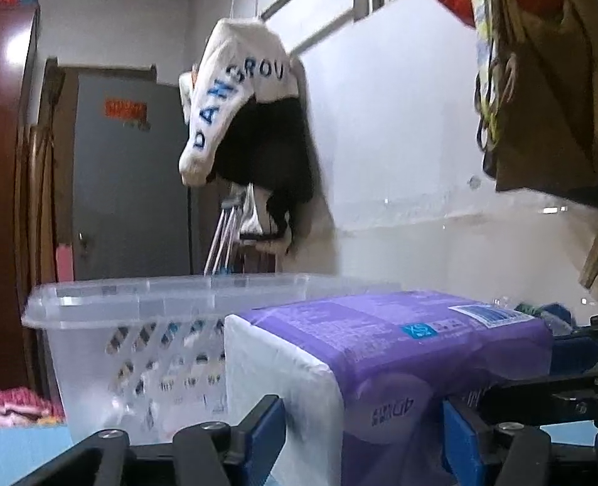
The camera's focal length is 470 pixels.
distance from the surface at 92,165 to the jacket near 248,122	5 ft.
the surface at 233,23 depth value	5 ft.
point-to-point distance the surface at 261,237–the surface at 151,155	5 ft.
